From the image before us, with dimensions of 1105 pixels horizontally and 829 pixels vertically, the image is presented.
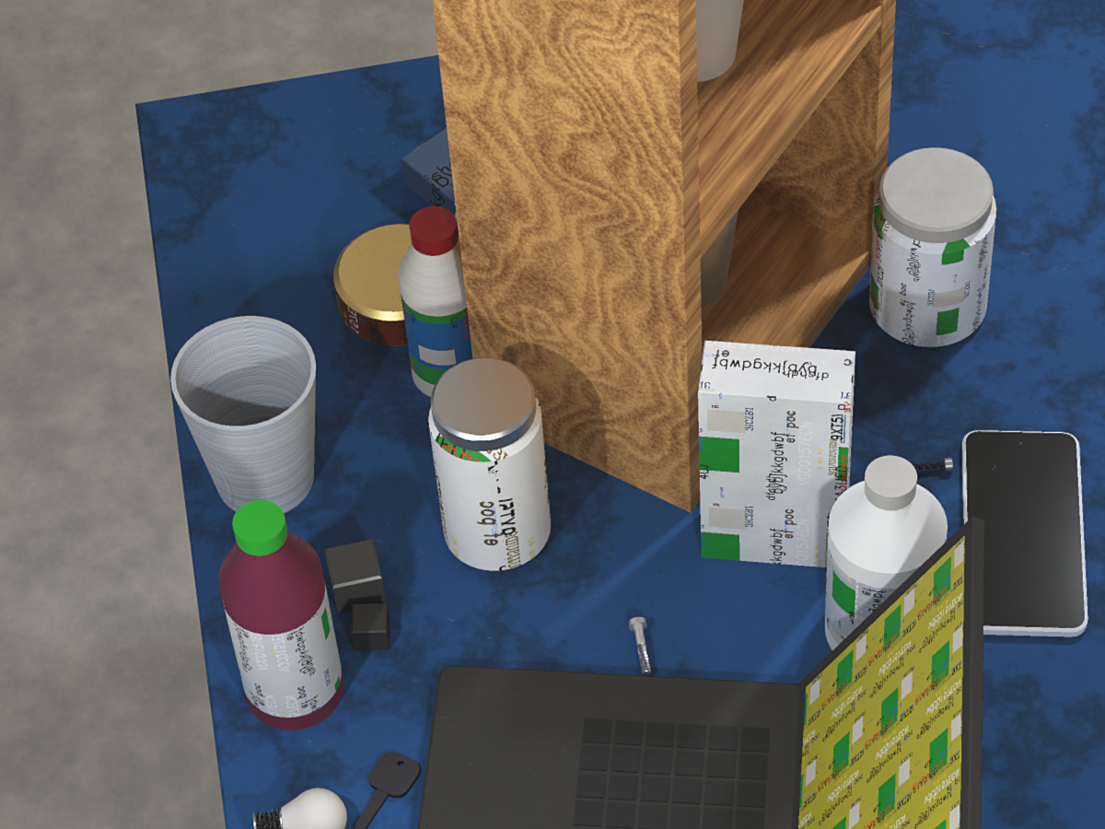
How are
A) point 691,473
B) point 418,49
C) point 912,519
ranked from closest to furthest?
point 912,519
point 691,473
point 418,49

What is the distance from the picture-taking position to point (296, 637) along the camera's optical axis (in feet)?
5.880

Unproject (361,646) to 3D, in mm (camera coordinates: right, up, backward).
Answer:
(-118, -144, -1895)

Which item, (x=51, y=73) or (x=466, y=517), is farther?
(x=51, y=73)

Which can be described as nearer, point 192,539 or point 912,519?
point 912,519

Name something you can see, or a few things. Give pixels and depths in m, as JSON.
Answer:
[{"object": "key", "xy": [389, 783], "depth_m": 1.837}, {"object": "cube", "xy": [370, 626], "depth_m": 1.885}]

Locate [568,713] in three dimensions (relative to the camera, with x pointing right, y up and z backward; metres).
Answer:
(0.010, -0.181, -1.851)

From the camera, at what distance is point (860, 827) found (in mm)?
1705

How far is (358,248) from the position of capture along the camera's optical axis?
2057mm

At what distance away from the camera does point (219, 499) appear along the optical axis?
197.7 centimetres

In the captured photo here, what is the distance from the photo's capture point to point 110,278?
3179mm

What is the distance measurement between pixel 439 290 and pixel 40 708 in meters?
1.071

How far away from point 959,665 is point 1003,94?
628mm

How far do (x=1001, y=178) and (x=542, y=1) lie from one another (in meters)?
0.558

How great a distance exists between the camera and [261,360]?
194.9cm

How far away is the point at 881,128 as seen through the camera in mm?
1970

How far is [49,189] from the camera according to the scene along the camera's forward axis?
3.260 m

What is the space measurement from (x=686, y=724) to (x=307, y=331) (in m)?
0.409
